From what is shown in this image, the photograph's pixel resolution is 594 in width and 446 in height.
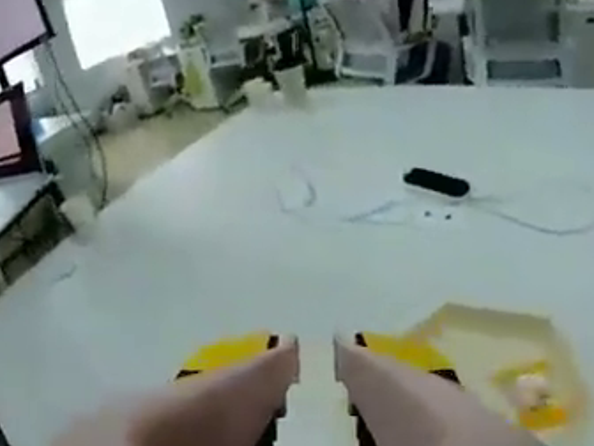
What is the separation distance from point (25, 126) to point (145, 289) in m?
0.540

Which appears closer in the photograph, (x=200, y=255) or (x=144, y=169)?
(x=200, y=255)

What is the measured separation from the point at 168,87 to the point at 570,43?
4.251 metres

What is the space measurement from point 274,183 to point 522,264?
466 millimetres

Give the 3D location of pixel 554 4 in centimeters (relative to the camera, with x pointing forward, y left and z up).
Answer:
(110.9, -110.4, 88.5)

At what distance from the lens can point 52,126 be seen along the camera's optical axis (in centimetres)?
203.5

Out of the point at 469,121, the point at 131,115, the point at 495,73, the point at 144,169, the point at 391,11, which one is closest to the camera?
the point at 469,121

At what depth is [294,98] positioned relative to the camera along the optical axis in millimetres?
999

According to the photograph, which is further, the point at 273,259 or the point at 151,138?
the point at 151,138

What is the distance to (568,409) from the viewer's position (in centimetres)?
23.0

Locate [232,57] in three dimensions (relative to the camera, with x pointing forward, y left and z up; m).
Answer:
(3.428, 0.664, 1.625)

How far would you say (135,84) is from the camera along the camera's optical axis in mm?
4167

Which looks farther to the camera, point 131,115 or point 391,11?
point 131,115

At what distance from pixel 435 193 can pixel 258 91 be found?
0.709 meters

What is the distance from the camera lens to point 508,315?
0.319 m

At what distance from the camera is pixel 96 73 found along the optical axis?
4.162 m

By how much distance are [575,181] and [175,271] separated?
0.643 metres

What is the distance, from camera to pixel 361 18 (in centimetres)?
183.2

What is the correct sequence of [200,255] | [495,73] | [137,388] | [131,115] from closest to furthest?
[137,388] → [200,255] → [495,73] → [131,115]

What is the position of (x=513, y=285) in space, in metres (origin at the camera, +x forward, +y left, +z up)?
(0.376, -0.245, -0.081)

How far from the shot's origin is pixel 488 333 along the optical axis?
0.333 meters

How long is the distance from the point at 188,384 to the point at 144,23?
18.611 ft

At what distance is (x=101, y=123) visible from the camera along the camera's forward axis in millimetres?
4285
